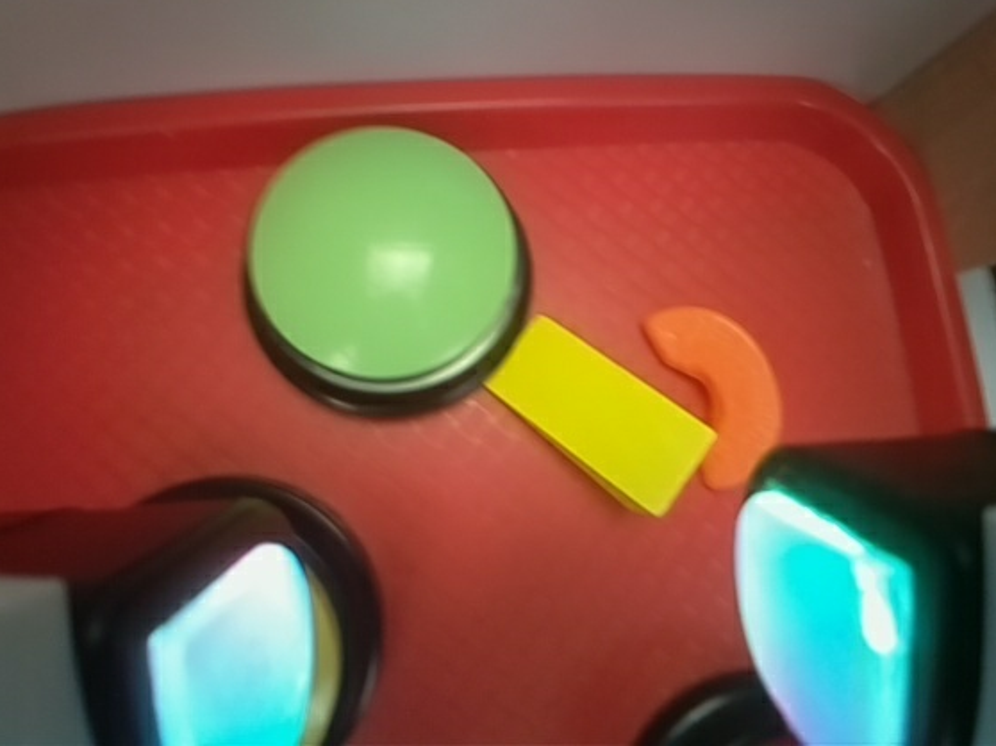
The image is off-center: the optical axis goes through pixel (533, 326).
(1) I need the 3D location of the green button in the camera's coordinate frame (x forward, y left, z up). What is it in inches?
Solution: 6.0, 1.5, 0.9
